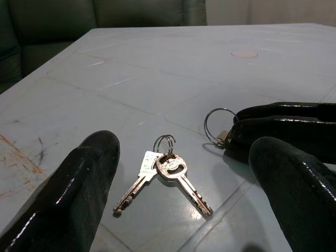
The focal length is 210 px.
Distance of the keys at column 164, row 167 from the lens?
Answer: 0.149 metres.
what is distance of point column 128, row 29 to the camera
Answer: 0.678 metres.
distance camera point column 261, row 242
Answer: 0.105 metres.
